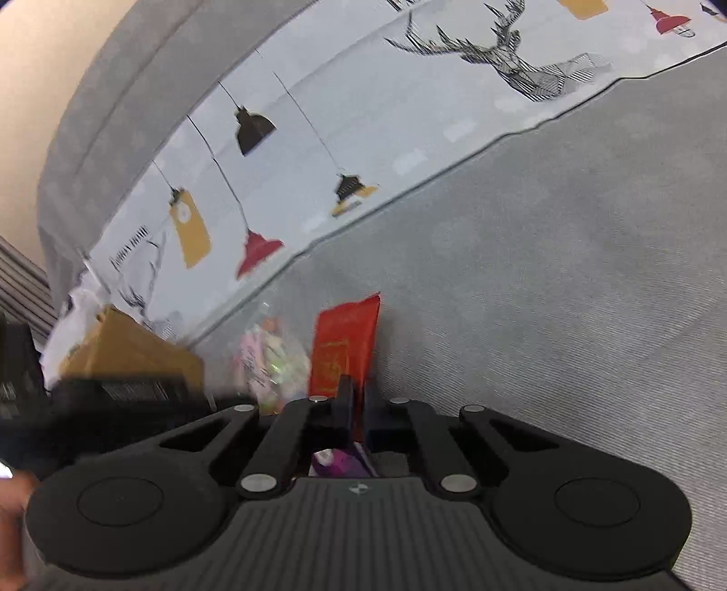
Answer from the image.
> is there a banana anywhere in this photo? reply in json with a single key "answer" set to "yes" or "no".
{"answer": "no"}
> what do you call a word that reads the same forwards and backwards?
a palindrome
> how far is the point near <341, 462> from the box near <127, 350> in real life
[m] Round it. Answer in a sentence.
From the box near <127, 350> to the point near <341, 462> it is 0.26 metres.
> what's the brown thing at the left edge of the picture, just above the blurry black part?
it looks like a cardboard box.
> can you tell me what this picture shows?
a black gripper is reaching toward a small red item and some shiny wrappers on grey fabric, with a white patterned fabric with deer and lamps behind them.
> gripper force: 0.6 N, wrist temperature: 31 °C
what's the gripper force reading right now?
the gripper force is 0.6 N.
